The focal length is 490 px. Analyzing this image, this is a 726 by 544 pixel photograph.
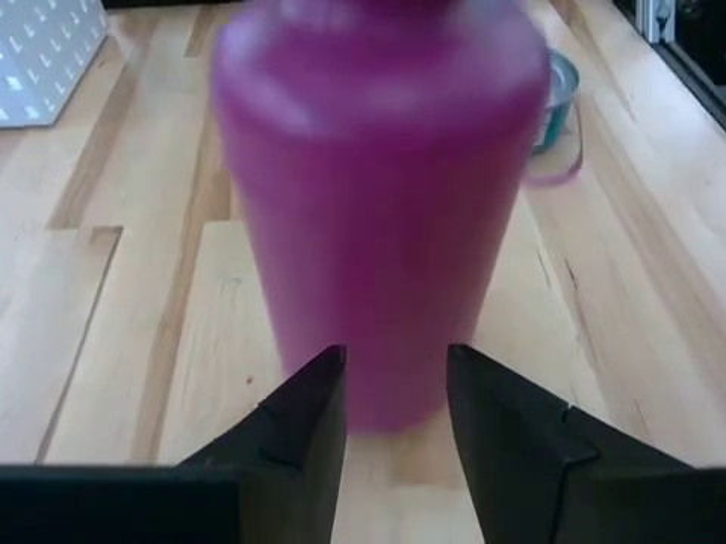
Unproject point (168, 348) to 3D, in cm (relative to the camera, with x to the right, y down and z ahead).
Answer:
(-8.6, 3.4, 21.5)

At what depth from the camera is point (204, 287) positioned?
236mm

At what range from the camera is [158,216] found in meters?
0.267

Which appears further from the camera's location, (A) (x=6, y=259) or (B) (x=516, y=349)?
(A) (x=6, y=259)

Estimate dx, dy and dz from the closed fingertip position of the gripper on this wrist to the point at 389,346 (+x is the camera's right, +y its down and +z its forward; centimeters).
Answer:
(-0.2, -0.1, 1.4)

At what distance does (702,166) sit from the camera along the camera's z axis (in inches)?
11.33

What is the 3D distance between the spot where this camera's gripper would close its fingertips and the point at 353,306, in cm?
1.7

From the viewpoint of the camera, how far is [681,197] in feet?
0.890

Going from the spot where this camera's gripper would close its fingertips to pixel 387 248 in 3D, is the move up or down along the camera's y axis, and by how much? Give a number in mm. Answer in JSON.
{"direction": "up", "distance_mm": 25}

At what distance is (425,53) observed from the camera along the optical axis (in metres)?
0.085

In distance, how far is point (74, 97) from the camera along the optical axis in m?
0.345

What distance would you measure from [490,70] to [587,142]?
0.824 feet

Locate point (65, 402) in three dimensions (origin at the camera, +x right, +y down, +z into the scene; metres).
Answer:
(-0.123, 0.054, 0.198)

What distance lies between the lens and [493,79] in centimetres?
8.5

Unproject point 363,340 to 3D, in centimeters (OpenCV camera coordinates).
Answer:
(0.0, 1.7, 12.3)

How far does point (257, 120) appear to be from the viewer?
8.8 cm

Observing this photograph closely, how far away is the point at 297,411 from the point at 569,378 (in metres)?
0.164

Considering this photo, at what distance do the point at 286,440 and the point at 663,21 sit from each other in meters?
0.458

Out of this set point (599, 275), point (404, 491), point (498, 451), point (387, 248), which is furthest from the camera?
point (599, 275)

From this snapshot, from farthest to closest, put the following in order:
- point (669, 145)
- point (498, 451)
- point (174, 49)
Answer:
point (174, 49) → point (669, 145) → point (498, 451)

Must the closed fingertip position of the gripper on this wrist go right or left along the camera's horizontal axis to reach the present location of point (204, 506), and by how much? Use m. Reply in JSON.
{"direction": "left", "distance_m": 0.020}

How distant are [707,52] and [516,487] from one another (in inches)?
22.98

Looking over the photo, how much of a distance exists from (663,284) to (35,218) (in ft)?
1.078

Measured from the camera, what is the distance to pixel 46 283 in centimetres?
23.9

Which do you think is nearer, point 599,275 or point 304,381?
point 304,381

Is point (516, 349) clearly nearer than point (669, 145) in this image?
Yes
